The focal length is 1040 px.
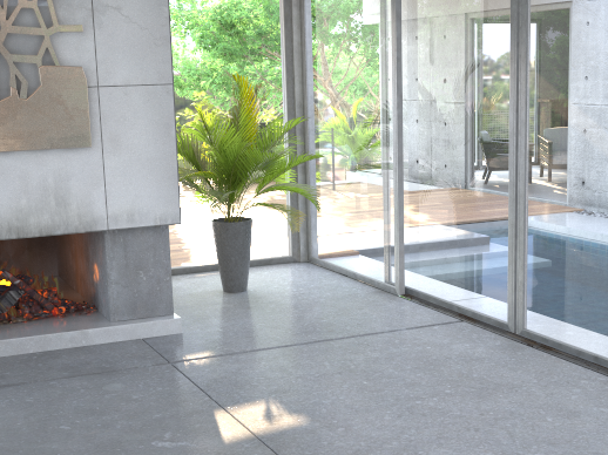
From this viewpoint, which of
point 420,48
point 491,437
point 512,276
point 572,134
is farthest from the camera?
point 420,48

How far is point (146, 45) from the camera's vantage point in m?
6.92

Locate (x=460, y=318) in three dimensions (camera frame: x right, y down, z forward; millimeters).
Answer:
(1120, 651, 7403)

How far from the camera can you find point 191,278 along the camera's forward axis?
9217mm

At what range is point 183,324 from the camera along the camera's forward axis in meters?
7.52

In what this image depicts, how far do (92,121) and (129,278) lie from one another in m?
1.12

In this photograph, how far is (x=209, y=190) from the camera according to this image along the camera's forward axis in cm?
823

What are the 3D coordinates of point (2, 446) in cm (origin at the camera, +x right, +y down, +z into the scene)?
(-149, 108, 510)

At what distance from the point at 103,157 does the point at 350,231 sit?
2.75 metres

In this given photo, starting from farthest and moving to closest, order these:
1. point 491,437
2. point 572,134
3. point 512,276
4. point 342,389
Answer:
point 512,276
point 572,134
point 342,389
point 491,437

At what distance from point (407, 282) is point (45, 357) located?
2968 mm

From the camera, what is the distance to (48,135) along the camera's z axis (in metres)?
6.70

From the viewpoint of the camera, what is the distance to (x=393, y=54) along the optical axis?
7990mm

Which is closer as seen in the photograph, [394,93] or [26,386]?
[26,386]

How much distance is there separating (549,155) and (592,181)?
0.43 m

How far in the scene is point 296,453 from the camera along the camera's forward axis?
488cm

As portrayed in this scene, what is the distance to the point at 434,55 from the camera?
25.0ft

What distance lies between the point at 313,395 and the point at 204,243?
3970 millimetres

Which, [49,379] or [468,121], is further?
[468,121]

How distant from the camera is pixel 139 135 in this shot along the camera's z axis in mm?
6970

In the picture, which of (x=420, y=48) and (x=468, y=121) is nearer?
(x=468, y=121)

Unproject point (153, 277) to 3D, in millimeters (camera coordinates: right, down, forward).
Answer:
(-1052, 350, 7264)

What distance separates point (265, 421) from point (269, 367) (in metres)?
1.00
